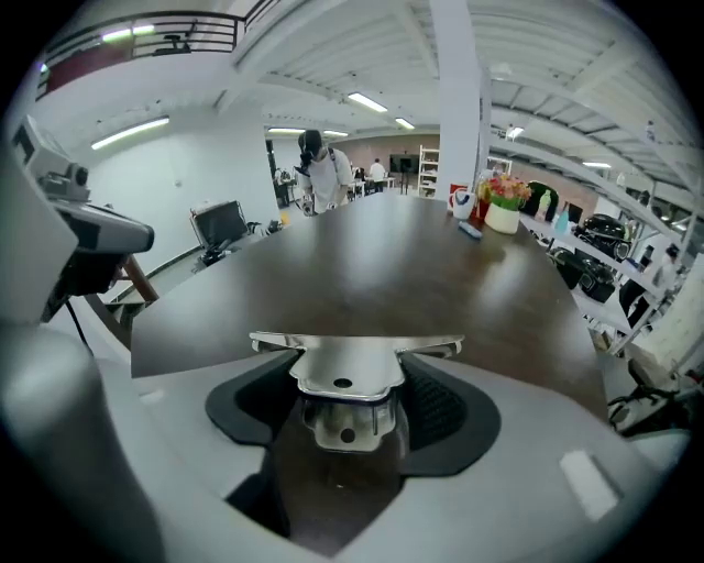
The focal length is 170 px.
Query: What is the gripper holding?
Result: A shiny metal part with holes
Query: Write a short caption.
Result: A gripper's view across a dark table in a busy indoor workspace.
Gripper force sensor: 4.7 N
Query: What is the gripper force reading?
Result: The gripper force sensor reads 4.7 N.
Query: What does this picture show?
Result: A fisheye view from a gripper over a dark, shiny table, with a metal part between its fingers and people in a bright white workspace beyond.
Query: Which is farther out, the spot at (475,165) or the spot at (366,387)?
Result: The spot at (475,165).
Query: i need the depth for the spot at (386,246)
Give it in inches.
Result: About 14.5 inches.
